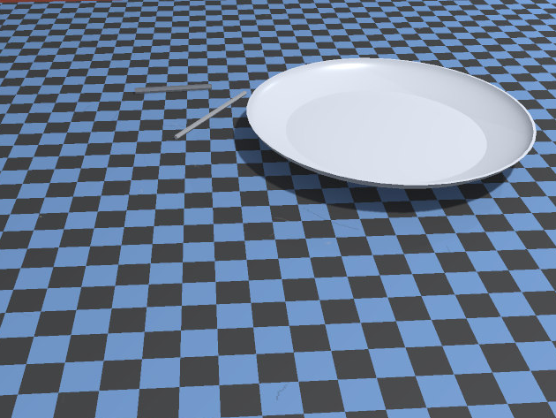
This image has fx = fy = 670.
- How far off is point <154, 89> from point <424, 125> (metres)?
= 0.19
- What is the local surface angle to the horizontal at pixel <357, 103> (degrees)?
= 0
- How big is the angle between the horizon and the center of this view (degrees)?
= 34
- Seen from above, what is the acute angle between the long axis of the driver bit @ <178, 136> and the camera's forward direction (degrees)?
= 29
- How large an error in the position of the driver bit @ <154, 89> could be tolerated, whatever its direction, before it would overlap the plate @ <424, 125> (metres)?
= 0.05
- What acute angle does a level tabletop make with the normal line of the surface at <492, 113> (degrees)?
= 63
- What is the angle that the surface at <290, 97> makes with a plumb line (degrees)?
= 65
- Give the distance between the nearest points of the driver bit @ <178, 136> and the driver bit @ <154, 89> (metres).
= 0.02
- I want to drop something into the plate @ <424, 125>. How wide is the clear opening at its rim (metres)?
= 0.17
